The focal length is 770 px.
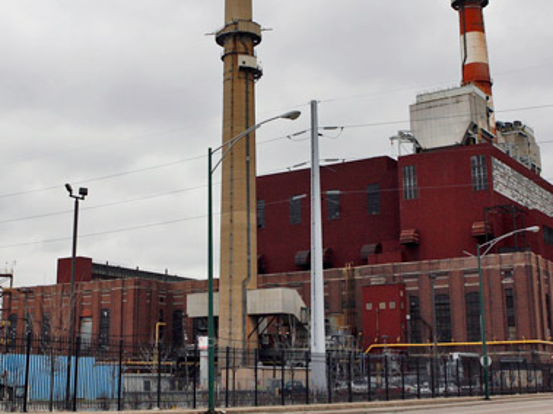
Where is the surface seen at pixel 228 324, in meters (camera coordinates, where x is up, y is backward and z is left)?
(-11.95, -77.98, 4.91)

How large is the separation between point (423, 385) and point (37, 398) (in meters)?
33.5

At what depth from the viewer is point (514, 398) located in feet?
165

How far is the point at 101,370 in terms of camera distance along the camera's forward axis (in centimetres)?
4039

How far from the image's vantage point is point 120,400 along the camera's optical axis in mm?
29989

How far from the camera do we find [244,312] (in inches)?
3062

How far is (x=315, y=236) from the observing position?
51517 millimetres

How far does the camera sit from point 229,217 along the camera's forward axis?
75802mm

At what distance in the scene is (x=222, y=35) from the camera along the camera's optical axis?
257 feet

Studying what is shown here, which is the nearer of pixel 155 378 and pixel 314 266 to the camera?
pixel 314 266

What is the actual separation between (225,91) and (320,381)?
38.1m

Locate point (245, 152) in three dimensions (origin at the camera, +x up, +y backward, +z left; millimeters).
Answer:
(5482, -76918, 3081)

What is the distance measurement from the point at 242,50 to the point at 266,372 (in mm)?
32030

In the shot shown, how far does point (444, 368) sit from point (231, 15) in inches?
1695

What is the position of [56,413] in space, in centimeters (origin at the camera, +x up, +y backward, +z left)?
(-714, -2608, 761)

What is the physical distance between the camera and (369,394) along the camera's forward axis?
40.3 metres

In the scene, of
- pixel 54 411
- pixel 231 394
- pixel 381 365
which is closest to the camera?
pixel 54 411

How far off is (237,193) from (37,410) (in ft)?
161

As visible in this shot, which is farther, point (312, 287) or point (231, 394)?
point (312, 287)

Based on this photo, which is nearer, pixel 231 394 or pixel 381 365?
pixel 231 394

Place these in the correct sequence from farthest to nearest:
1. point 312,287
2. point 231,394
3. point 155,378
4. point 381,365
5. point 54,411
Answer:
point 381,365
point 155,378
point 312,287
point 231,394
point 54,411

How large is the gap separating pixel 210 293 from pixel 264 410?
27.0ft

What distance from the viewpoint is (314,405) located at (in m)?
35.5
